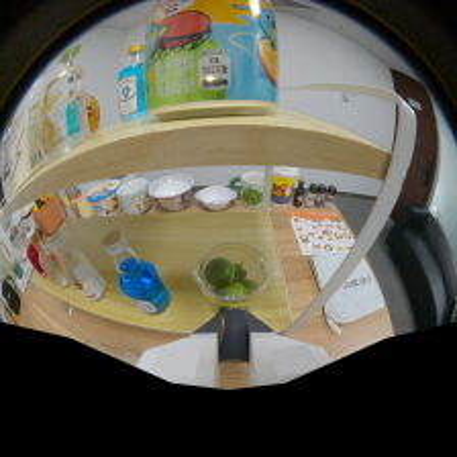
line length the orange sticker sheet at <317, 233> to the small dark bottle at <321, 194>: 15.4 centimetres.
